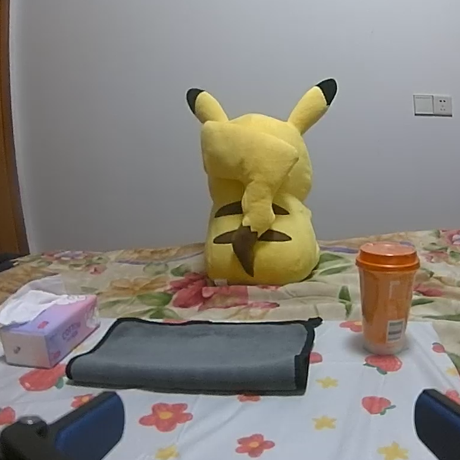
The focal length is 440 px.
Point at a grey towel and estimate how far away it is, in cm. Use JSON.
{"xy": [188, 357], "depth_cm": 53.7}
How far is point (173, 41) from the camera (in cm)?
165.7
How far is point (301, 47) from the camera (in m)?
1.63
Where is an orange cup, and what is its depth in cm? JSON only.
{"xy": [387, 263], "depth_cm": 51.8}
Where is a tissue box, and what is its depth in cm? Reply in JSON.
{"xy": [39, 341], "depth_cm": 53.4}
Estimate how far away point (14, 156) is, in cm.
183.9
